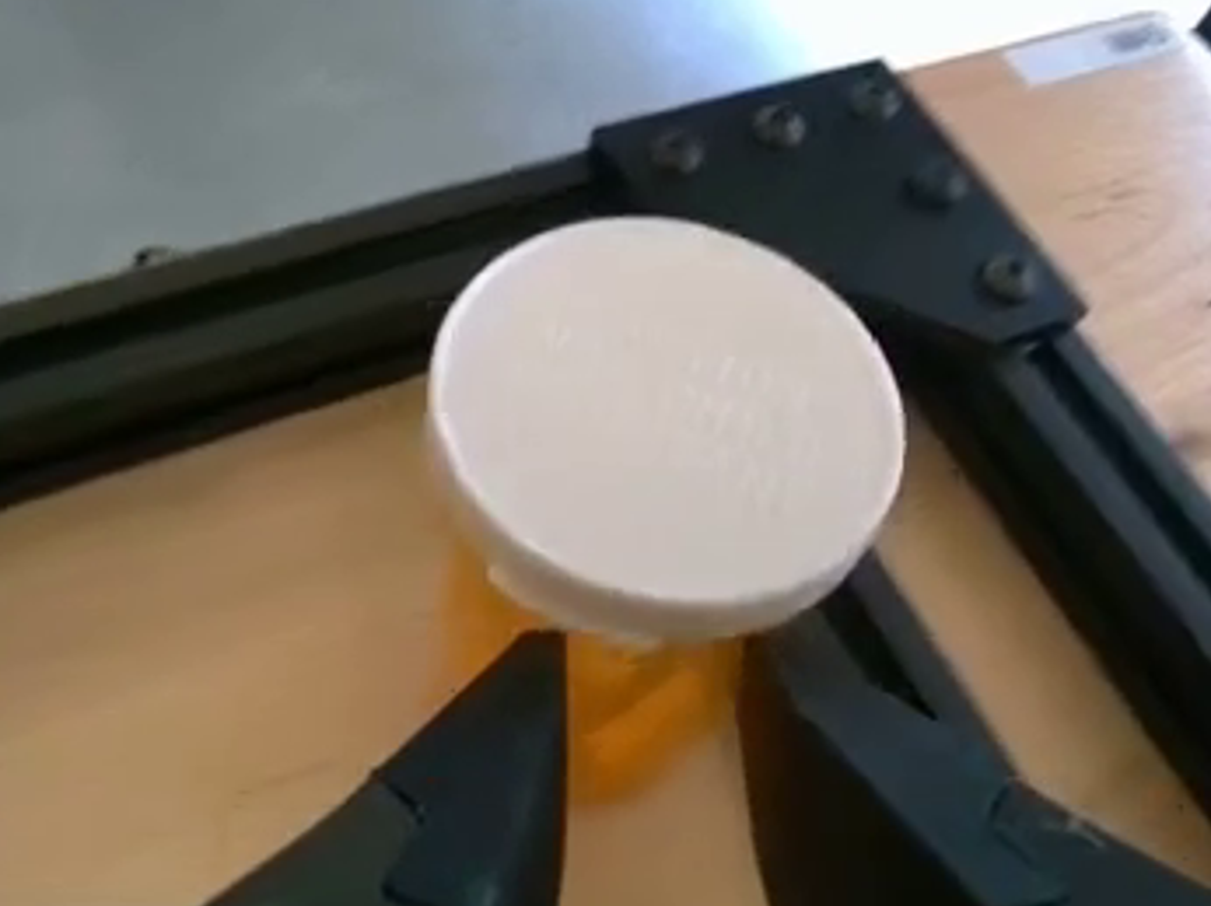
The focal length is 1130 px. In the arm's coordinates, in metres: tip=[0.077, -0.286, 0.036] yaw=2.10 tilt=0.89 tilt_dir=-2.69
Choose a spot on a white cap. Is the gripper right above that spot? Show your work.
White cap: at (666, 425)
Where the gripper would land: (666, 667)
Offset right in the picture: about -0.003 m
Offset up in the picture: about 0.015 m
Picture right, in the arm's axes = (cos(yaw), sin(yaw)) = (cos(2.10), sin(2.10)) = (-0.505, 0.863)
Picture up, in the arm's axes = (-sin(yaw), cos(yaw)) = (-0.863, -0.505)
Move = offset right * picture right + offset up * picture up = -0.003 * (-0.505, 0.863) + 0.015 * (-0.863, -0.505) = (-0.011, -0.010) m
New position = tip + move = (0.077, -0.286) + (-0.011, -0.010) = (0.066, -0.296) m
Length of the move = sqrt((-0.011)^2 + (-0.010)^2) = 0.015 m
Lined up (within 0.02 m)? 0.015 < 0.02, so yes
